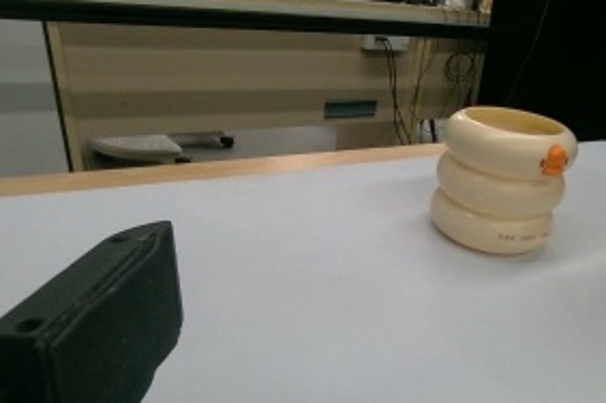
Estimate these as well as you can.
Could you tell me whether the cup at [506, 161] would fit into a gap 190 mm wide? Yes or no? yes
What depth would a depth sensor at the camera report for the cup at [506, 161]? 332 mm
